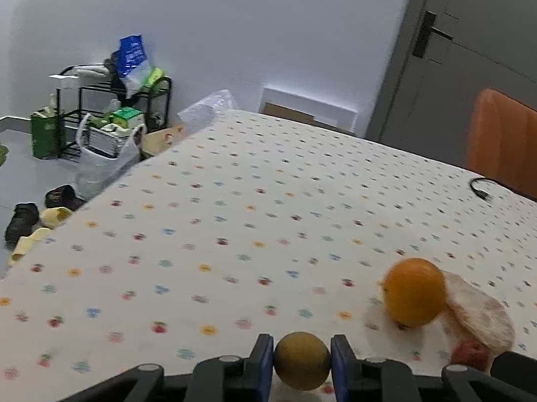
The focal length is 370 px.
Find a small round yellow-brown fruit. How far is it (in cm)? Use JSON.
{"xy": [302, 360], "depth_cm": 13.4}
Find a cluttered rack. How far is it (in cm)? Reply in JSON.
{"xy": [110, 113], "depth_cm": 146.8}
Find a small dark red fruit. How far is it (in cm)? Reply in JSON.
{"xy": [472, 353], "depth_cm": 19.6}
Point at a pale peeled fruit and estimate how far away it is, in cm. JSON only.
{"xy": [482, 314], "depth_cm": 22.7}
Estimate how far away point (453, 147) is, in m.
1.689
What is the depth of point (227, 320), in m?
0.199
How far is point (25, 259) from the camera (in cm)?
18.6
